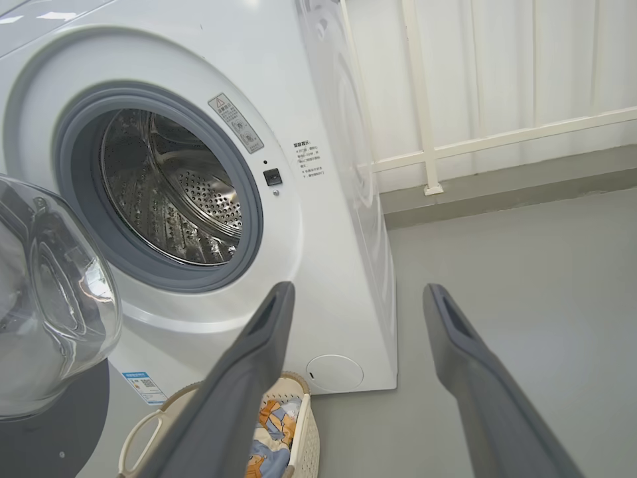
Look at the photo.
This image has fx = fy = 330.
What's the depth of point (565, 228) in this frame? Roughly 933 mm.
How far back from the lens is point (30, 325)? Roughly 319 mm.
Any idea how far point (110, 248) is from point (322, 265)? Roughly 362 mm.
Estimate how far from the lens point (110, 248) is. Roughly 575 mm.
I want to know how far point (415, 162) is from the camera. Roughly 1183 mm.
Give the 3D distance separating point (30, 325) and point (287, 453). Roughly 370 mm.
